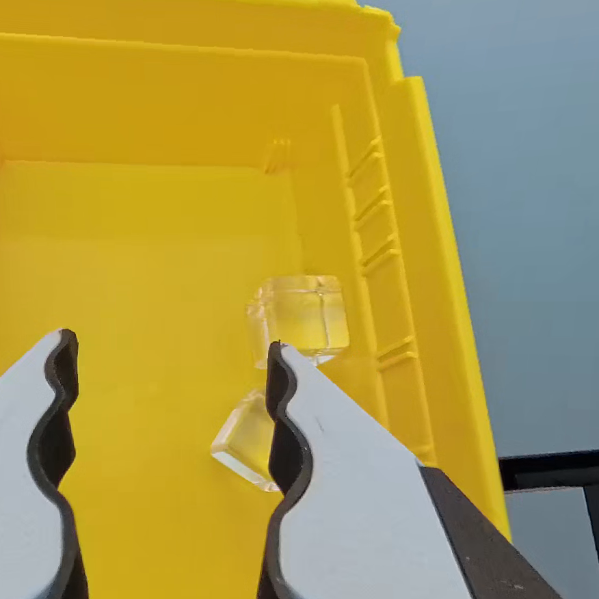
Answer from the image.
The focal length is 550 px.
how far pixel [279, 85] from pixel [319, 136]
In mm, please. 38
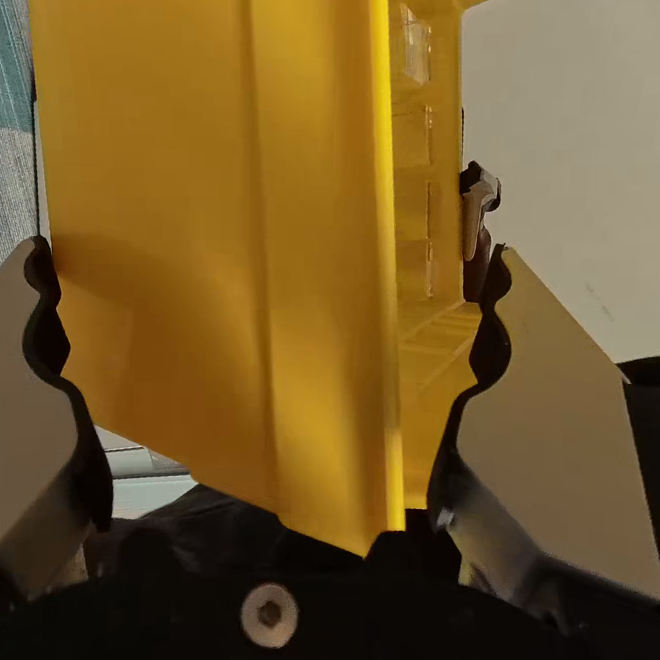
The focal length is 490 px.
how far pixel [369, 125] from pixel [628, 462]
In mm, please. 66
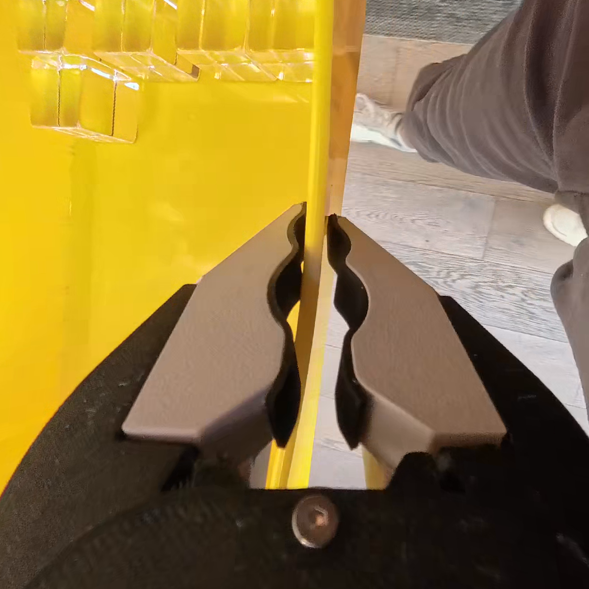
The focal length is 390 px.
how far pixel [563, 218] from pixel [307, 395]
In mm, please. 967
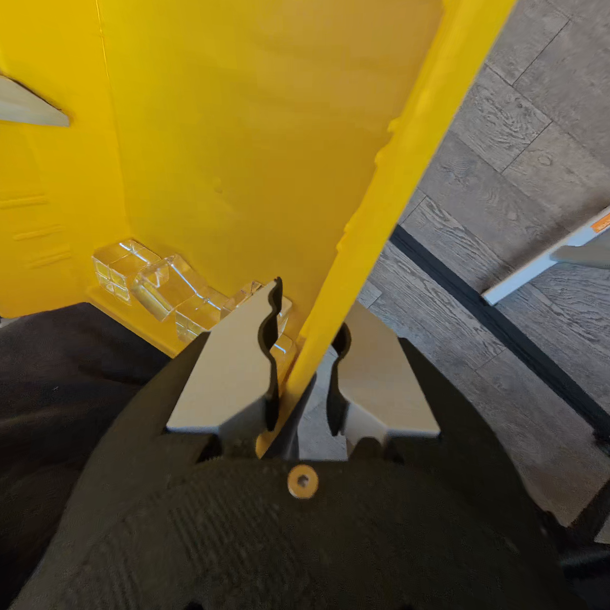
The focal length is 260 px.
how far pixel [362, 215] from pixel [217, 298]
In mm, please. 166
